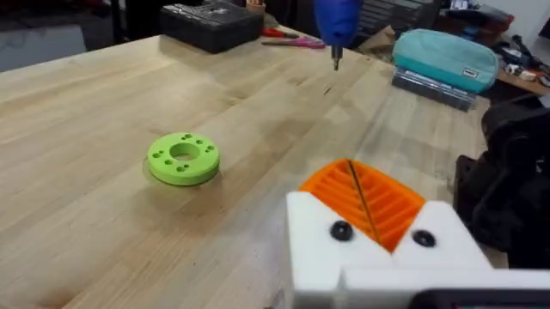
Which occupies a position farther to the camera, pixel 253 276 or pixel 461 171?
pixel 461 171

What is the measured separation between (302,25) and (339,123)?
119.1cm

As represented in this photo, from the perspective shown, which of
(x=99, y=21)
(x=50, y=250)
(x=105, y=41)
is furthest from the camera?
(x=99, y=21)

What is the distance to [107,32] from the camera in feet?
8.888

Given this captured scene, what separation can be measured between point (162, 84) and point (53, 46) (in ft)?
3.589

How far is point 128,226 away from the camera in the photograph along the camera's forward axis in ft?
1.056

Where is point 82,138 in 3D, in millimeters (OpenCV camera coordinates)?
(-251, -25, 414)

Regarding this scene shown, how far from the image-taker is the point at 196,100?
545 millimetres

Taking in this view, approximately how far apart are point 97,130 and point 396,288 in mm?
451

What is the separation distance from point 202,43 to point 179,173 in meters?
0.449

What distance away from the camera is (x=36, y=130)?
40.9cm

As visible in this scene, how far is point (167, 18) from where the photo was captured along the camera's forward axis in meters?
0.728

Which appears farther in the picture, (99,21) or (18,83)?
(99,21)

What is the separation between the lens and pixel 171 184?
37.8 centimetres

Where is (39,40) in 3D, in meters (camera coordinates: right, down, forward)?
(-0.945, -0.475, 1.271)

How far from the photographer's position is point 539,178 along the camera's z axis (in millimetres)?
365

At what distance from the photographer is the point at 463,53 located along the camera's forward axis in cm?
73.5

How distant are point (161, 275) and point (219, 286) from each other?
0.178ft

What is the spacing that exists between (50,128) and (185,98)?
0.668 ft

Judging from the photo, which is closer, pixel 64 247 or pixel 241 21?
pixel 64 247

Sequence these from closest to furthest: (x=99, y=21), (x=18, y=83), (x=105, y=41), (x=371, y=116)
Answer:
(x=18, y=83) < (x=371, y=116) < (x=105, y=41) < (x=99, y=21)

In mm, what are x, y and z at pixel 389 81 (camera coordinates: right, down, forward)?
(299, -193, 799)

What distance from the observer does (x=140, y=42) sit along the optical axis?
696 mm
